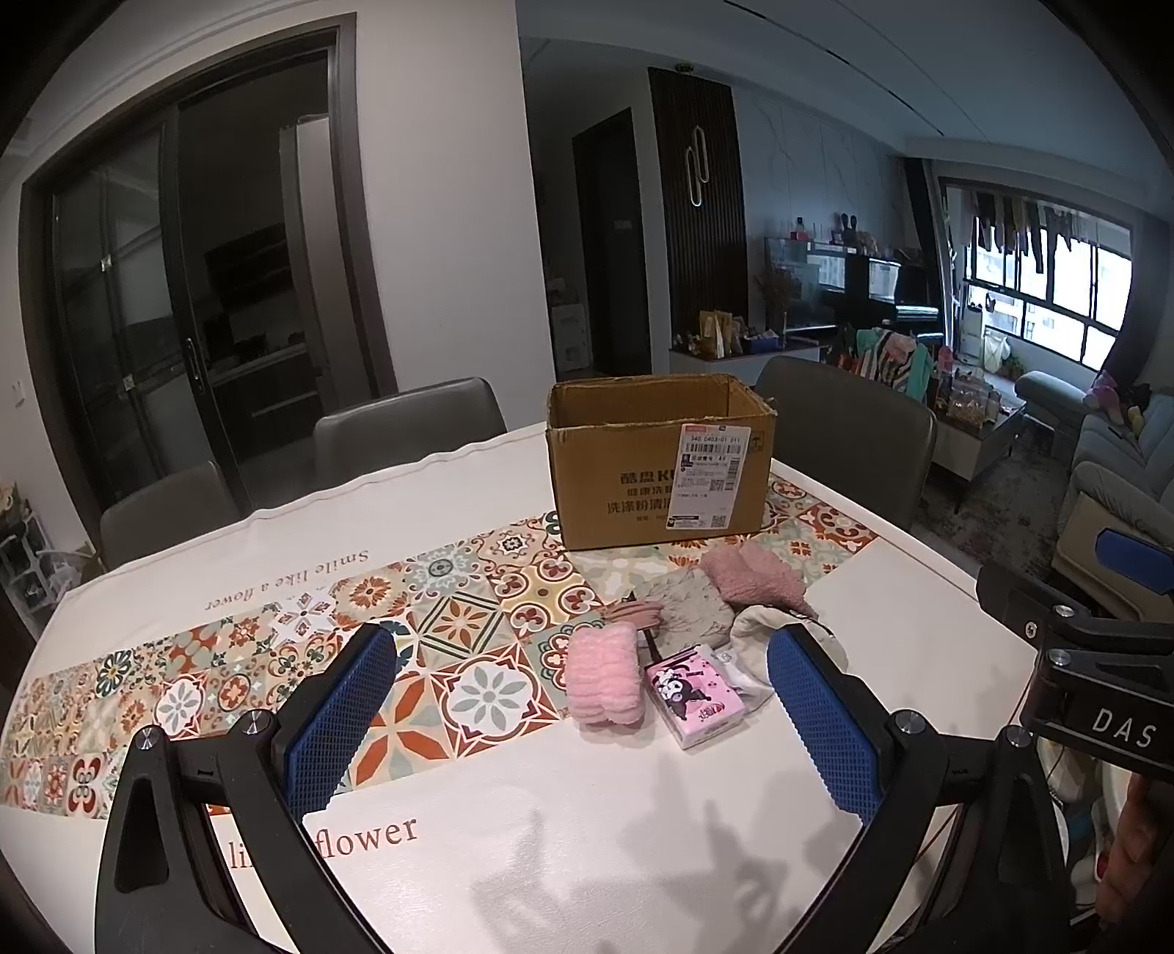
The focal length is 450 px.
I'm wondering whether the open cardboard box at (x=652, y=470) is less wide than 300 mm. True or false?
true
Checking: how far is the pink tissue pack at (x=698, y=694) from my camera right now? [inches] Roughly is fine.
The depth is 12 in.
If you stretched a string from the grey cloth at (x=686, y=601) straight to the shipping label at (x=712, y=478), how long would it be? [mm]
Around 134 mm.
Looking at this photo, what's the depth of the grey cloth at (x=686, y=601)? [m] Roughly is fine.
Roughly 0.39 m from the viewpoint.
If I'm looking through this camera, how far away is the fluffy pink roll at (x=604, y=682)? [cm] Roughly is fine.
About 29 cm from the camera.
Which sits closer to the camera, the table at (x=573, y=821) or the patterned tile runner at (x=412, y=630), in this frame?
The table is nearer the lens.
